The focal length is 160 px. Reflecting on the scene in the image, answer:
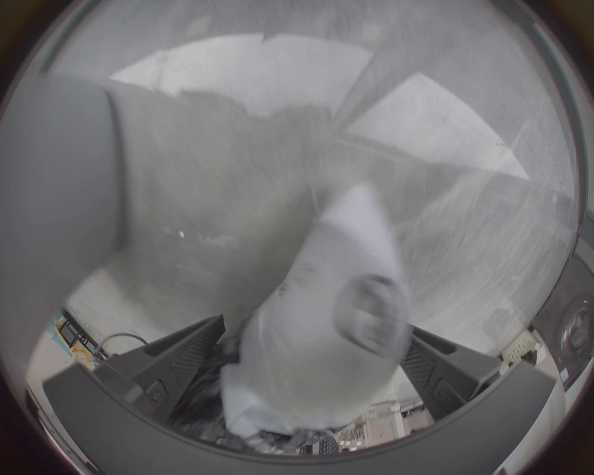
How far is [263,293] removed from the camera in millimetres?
111

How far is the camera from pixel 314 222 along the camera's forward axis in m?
0.09

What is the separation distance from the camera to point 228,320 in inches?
4.80

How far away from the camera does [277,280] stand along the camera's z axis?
0.10m
